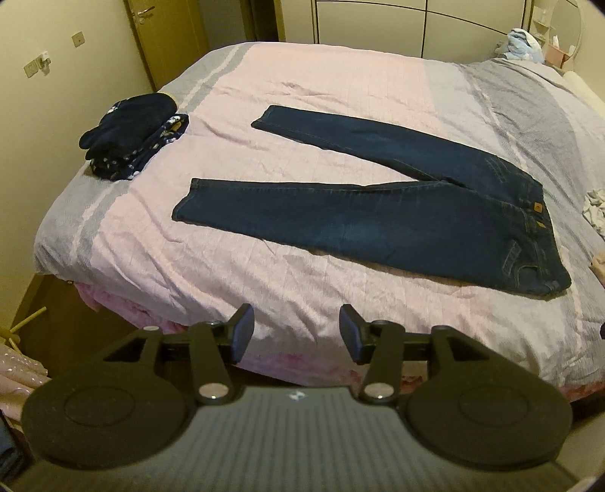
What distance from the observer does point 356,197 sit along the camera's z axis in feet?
1.79

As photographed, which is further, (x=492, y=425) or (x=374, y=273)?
(x=374, y=273)

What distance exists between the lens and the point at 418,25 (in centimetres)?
135.6

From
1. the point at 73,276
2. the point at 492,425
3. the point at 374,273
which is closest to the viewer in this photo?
the point at 492,425

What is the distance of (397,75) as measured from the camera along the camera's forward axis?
90.3 centimetres

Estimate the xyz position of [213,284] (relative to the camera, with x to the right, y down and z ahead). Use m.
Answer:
(-0.146, 0.048, 0.484)

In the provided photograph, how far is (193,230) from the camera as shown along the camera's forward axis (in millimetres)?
540

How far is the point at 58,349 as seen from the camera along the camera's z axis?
1028 millimetres

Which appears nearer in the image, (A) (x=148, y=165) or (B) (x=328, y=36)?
(A) (x=148, y=165)

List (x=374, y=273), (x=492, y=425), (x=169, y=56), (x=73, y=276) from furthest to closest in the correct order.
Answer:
(x=169, y=56)
(x=73, y=276)
(x=374, y=273)
(x=492, y=425)

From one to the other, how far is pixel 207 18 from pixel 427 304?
9.594ft

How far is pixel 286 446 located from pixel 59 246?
824mm

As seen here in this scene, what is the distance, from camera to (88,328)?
1.08m

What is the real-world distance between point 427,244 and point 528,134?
26.54 inches

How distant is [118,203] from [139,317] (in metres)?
0.30

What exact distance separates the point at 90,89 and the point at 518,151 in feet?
7.04

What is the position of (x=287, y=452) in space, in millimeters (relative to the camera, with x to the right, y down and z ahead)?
(-2, 37, 46)

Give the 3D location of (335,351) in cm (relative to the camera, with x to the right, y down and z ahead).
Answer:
(6.3, 15.6, 45.6)

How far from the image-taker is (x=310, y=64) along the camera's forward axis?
97.7 cm

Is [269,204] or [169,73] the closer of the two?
[269,204]

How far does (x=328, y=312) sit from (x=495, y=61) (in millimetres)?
1379

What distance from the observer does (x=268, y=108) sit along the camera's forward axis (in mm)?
786

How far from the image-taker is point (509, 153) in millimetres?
638
